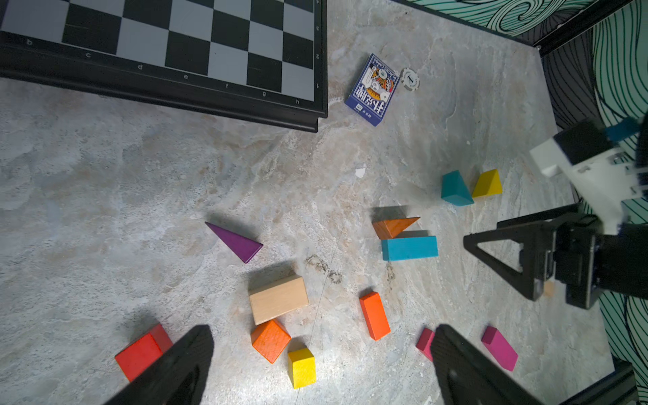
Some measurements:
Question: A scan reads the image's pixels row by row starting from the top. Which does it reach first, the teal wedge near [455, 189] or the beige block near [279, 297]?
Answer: The teal wedge

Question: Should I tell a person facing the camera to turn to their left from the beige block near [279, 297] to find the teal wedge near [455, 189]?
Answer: Yes

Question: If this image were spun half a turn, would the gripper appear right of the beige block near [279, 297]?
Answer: No

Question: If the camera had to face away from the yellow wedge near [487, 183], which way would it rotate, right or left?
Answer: Left

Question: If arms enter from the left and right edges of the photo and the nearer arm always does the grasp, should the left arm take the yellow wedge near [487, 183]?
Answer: No

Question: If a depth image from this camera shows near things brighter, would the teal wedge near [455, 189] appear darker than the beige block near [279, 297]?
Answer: Yes

